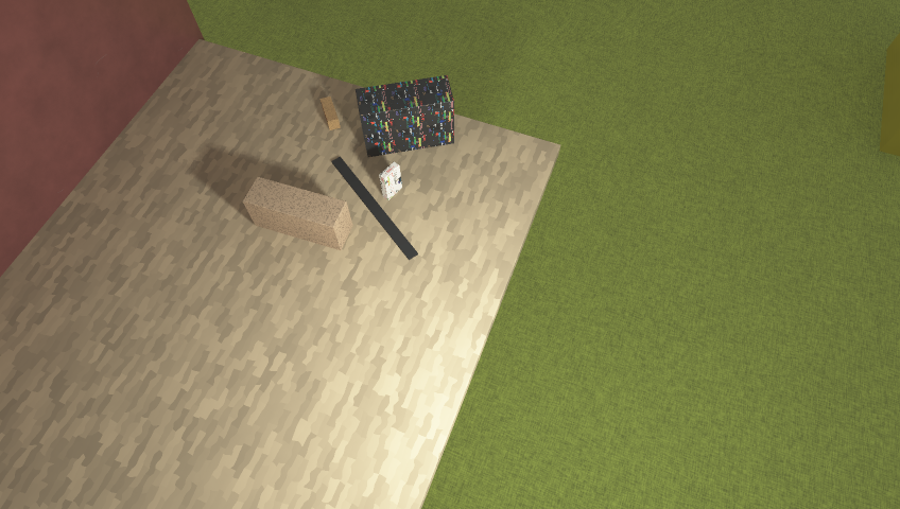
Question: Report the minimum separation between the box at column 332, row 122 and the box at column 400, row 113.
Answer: 4.3 cm.

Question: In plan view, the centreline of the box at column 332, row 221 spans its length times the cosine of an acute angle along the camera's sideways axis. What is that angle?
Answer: 18°.

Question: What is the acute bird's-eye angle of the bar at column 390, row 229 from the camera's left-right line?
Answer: 54°.

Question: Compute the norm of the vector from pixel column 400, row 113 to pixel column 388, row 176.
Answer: 10.6 cm.

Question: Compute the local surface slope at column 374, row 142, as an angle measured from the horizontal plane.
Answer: 90°.

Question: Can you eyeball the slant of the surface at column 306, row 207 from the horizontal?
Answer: 0°.

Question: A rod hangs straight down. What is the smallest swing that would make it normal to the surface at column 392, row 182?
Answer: 90°.

